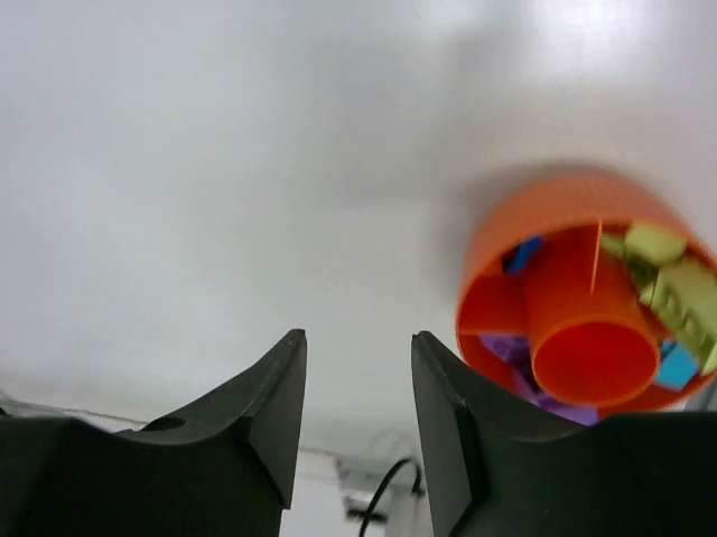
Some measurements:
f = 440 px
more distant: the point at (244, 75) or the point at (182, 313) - the point at (182, 313)
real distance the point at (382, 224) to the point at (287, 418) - 259 mm
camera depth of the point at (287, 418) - 106 mm
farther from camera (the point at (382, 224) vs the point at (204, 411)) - the point at (382, 224)
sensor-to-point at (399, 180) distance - 330 mm
